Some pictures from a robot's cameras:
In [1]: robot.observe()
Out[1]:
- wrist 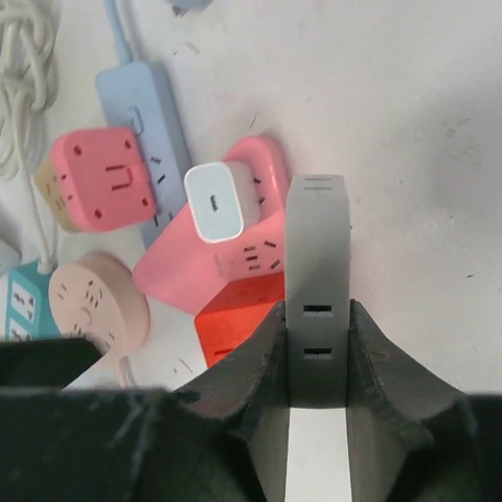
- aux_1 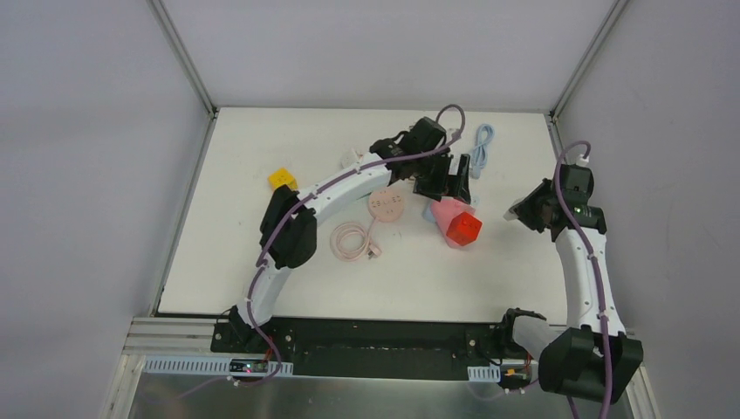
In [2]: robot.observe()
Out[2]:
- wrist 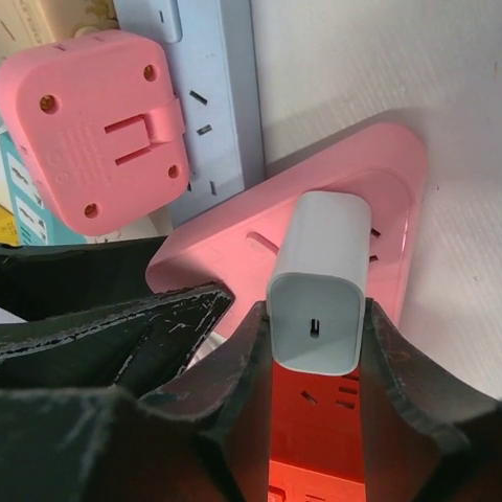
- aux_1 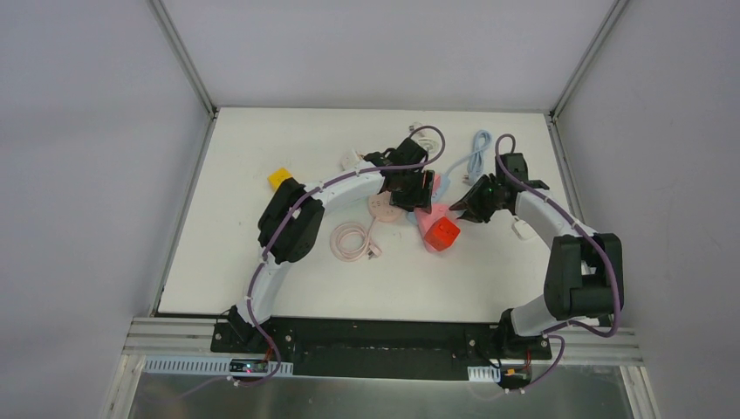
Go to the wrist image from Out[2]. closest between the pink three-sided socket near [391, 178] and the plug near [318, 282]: The plug
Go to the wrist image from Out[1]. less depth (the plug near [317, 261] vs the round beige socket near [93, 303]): The plug
